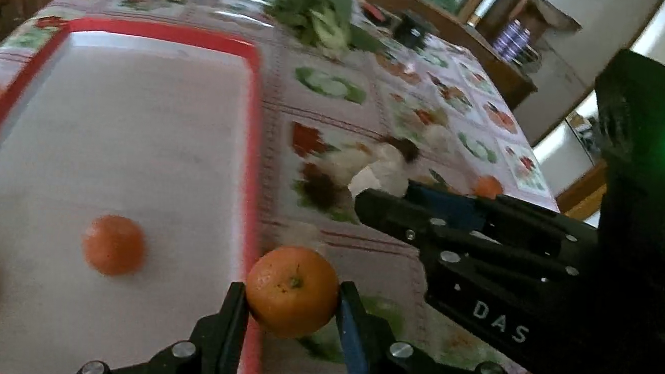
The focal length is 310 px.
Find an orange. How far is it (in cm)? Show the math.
Pixel: (291, 287)
Edges: (246, 292), (337, 292)
Span in the image = 337 - 246 = 91 px
Physical span: about 3.2 cm
Depth = focal length * physical span / span in the image = 310 * 3.2 / 91 = 10.9 cm
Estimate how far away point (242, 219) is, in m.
0.182
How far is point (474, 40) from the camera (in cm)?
111.0
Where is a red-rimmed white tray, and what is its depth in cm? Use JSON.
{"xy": [132, 119], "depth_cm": 20.1}
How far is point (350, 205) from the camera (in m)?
0.233
